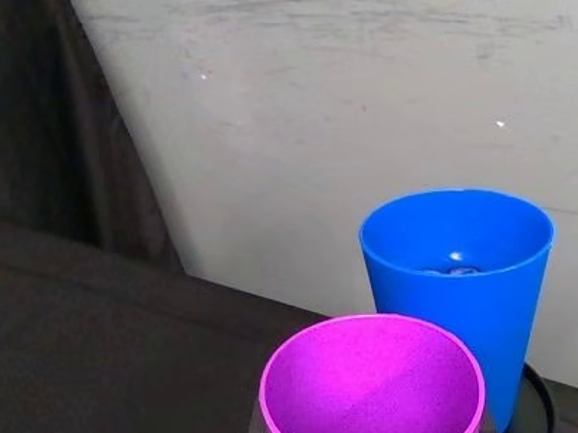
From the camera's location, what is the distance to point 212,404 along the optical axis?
376 millimetres

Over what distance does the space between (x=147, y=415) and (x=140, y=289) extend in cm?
14.6

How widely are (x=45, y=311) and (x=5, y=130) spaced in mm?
373

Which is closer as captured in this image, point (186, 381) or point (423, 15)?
point (186, 381)

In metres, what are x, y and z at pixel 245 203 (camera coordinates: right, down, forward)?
(-0.065, -0.019, 0.859)

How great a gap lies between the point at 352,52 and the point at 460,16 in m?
0.128

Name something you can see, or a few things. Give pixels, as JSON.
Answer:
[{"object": "blue cup", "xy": [456, 266]}, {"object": "purple cup", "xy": [373, 423]}]

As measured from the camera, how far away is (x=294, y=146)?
0.733 m

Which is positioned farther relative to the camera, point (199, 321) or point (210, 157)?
point (210, 157)

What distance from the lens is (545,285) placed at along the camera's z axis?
0.608 m

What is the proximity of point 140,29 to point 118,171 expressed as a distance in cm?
21.4

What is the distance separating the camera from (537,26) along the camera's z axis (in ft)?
1.548

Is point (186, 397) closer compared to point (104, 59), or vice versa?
point (186, 397)

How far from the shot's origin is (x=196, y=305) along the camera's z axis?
0.468 m

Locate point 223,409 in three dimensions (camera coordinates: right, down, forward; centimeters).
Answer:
(-4.2, 12.6, 37.0)

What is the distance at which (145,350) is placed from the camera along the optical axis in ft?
1.432

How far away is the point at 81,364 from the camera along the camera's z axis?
0.437 m

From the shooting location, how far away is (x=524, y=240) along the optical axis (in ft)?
0.774
